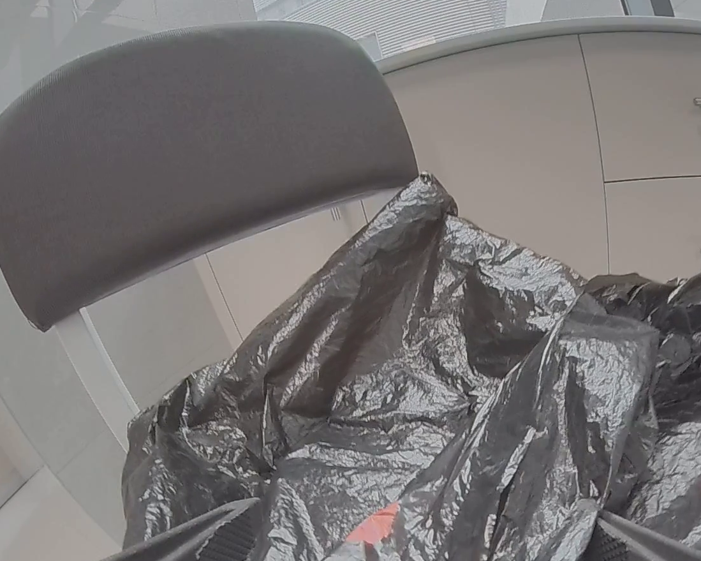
Is pixel (564, 125) in front of pixel (215, 226), as seen from the camera?
[1] No
[2] Yes
-> [1]
How much further from the camera does pixel (639, 183) appear to be than pixel (324, 180)?
[1] 15.0 cm
[2] 6.9 cm
-> [2]
I want to know how far pixel (198, 292) is from the camera.
[1] 70.3 cm
[2] 45.8 cm
-> [1]
